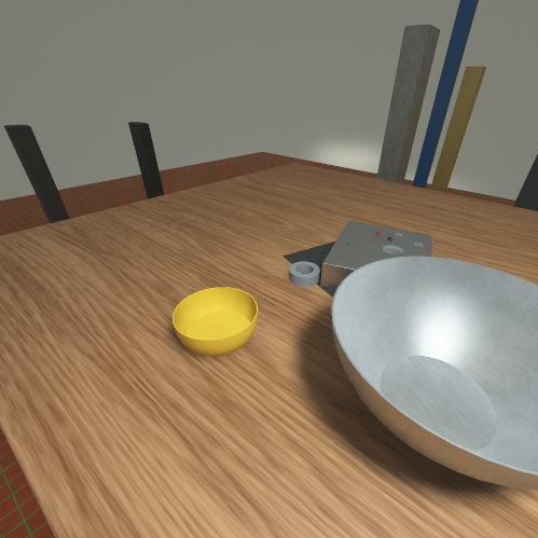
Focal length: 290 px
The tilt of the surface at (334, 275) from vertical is 0°.
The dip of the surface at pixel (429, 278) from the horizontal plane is 70°.
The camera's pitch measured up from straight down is 59°.
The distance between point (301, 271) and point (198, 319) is 21cm.
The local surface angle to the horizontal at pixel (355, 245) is 0°.
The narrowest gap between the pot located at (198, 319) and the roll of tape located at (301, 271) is 11cm.
